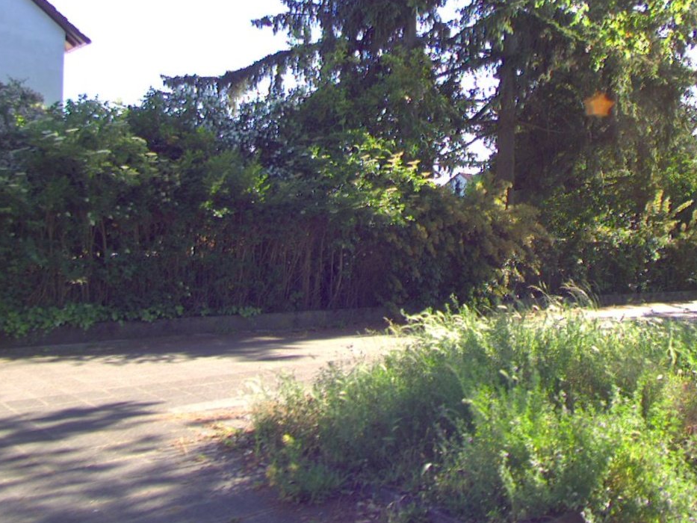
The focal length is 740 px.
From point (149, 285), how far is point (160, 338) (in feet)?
2.32

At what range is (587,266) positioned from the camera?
56.9 feet

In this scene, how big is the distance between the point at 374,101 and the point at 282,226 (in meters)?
3.36

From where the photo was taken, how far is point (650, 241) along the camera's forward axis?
63.7ft

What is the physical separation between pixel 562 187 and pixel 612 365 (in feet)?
55.6

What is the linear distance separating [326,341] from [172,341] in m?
2.02

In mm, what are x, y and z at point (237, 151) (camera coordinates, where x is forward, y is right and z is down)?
(11169, -1697, -1612)

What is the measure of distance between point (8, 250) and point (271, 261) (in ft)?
12.5

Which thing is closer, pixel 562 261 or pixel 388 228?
pixel 388 228

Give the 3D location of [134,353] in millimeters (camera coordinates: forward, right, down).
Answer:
(8250, -2419, 1004)

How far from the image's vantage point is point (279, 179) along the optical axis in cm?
1141

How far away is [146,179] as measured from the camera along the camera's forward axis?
9212 millimetres

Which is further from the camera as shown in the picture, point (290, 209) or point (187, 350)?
point (290, 209)

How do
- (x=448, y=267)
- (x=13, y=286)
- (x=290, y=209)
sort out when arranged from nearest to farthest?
(x=13, y=286) → (x=290, y=209) → (x=448, y=267)

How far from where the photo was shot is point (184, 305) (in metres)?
10.2

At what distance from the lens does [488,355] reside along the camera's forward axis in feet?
18.3

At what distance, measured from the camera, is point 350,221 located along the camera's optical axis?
11.3 m

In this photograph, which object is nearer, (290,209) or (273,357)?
(273,357)

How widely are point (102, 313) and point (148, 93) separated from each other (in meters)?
3.13

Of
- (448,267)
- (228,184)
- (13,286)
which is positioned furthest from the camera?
(448,267)

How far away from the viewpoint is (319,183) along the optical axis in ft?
37.4

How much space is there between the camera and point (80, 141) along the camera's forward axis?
31.3 feet

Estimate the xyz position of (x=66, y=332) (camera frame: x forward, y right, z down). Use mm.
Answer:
(8804, -3441, 833)
